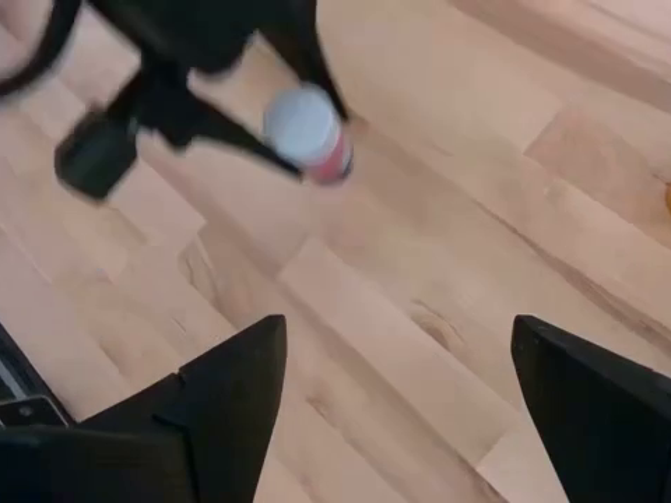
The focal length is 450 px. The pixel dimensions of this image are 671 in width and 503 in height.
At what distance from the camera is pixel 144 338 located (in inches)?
14.71

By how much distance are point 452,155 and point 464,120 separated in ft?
0.091

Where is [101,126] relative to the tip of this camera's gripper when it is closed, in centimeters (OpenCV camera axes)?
(-11.0, -6.9, 7.9)

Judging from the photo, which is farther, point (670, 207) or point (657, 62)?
point (657, 62)

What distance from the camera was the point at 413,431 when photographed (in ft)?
0.975

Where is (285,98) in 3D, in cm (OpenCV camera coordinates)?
(-2.6, -8.0, 24.0)

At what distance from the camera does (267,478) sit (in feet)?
1.054

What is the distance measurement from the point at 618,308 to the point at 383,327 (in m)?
0.150

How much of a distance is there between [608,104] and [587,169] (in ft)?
0.160

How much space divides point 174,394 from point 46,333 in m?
0.409

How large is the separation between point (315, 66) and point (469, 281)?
16.8 centimetres

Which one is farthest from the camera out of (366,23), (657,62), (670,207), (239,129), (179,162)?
(179,162)

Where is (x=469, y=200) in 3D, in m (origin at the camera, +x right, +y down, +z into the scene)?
(0.094, -0.036, 0.314)

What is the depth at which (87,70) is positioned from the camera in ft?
1.471

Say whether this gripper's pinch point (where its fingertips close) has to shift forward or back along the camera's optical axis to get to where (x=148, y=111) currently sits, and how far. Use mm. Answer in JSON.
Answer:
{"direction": "forward", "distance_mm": 90}

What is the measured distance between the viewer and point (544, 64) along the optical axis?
1.032 feet

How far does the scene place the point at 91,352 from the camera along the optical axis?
387mm

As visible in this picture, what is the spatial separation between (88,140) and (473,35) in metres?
0.276

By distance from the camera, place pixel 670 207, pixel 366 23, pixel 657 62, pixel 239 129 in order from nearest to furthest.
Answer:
pixel 239 129
pixel 670 207
pixel 657 62
pixel 366 23

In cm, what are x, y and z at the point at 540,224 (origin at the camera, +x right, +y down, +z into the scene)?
(13.7, -1.8, 29.6)

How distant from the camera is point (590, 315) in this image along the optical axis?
0.277m

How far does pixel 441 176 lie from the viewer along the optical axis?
0.323 meters

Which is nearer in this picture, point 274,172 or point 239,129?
point 239,129

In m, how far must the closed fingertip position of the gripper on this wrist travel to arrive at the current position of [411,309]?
0.208

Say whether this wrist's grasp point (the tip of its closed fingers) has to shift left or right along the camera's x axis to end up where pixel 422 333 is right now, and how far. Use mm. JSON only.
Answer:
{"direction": "right", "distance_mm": 43}

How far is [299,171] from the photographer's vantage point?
263 mm

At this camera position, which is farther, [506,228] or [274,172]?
[274,172]
